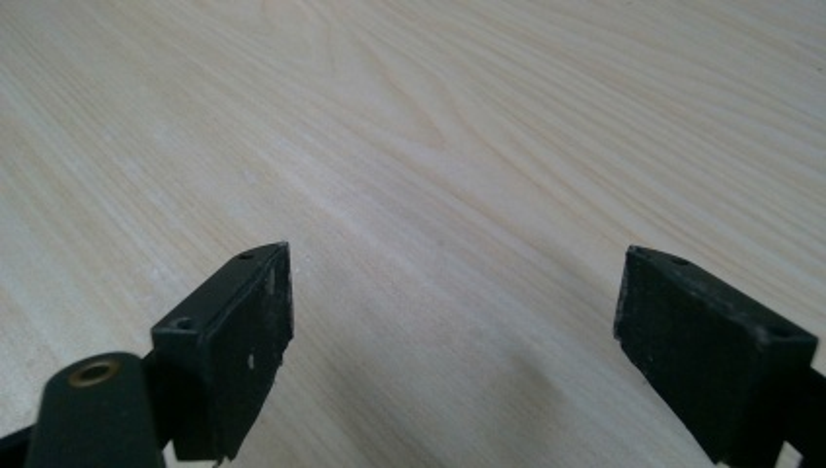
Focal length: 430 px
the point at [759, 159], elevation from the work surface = 0.0 centimeters
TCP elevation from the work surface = 1.9 centimeters
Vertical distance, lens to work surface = 12.0 centimeters
